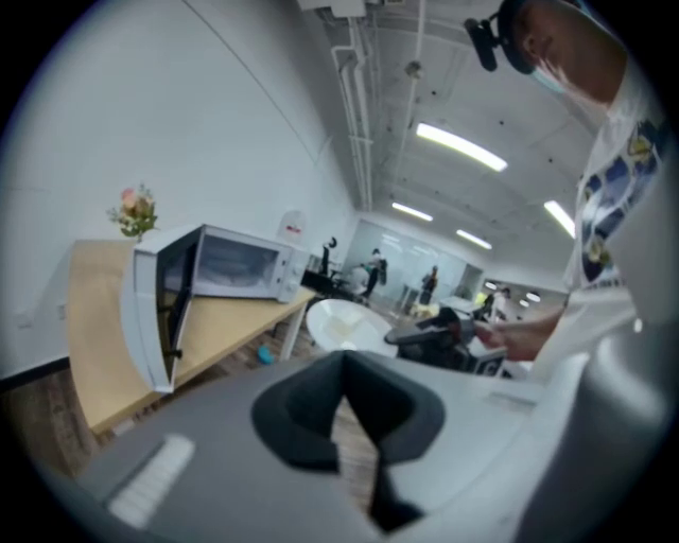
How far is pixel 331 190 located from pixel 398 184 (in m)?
2.616

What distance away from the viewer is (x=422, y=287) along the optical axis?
412.6 centimetres

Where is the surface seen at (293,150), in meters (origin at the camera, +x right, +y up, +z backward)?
(-0.545, 1.382, -1.531)

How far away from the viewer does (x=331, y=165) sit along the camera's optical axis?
99.55 inches

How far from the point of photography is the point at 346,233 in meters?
5.108

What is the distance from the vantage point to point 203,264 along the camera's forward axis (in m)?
0.480

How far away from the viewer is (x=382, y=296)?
503.8 centimetres

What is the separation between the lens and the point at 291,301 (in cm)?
72.2

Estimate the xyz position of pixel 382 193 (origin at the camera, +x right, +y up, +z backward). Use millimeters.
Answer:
(1474, 2766, -5288)

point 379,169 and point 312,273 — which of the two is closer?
point 312,273

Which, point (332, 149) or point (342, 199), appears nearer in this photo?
point (332, 149)

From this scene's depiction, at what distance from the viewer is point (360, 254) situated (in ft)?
17.550

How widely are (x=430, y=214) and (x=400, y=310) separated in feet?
11.173

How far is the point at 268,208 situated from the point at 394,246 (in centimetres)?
435.2

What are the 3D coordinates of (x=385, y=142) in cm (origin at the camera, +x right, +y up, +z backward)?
(99.9, 288.8, -295.8)

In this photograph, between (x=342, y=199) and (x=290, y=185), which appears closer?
(x=290, y=185)

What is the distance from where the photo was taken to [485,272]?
14.534ft

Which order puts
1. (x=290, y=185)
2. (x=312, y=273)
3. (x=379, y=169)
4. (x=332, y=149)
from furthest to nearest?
(x=379, y=169) → (x=332, y=149) → (x=290, y=185) → (x=312, y=273)

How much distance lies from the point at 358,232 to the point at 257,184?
4.343 meters

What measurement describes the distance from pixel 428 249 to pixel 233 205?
210.67 inches

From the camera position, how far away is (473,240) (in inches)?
170.43

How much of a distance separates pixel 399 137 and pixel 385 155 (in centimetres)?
76.6

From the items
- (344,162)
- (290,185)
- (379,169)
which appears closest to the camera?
(290,185)
